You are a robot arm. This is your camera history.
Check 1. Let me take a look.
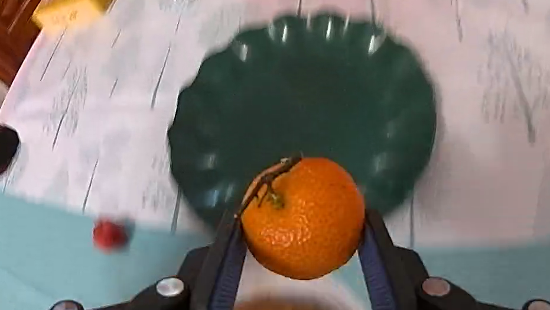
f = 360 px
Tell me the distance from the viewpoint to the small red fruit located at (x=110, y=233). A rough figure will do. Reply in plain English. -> Around 0.29 m.
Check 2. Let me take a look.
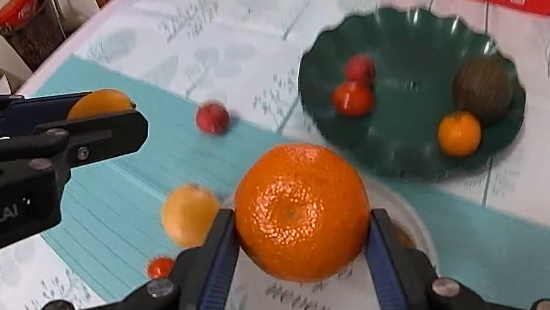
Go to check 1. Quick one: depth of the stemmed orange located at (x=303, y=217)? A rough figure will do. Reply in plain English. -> It's 0.10 m away.
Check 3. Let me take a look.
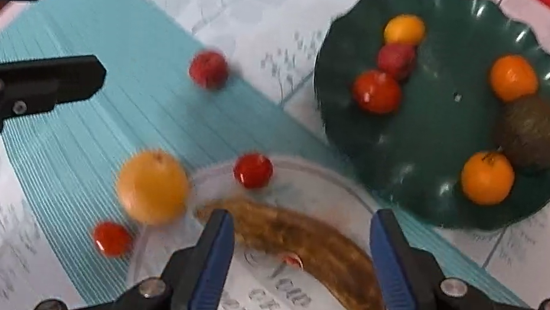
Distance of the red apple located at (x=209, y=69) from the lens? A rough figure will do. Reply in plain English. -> 0.29 m or so.
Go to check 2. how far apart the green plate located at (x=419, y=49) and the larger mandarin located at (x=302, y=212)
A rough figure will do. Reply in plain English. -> Straight line: 0.35 m.
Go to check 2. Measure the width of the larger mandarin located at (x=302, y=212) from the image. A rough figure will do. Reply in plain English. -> I'd say 0.04 m.
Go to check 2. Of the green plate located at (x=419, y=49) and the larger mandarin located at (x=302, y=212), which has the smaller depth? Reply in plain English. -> The larger mandarin is nearer the lens.
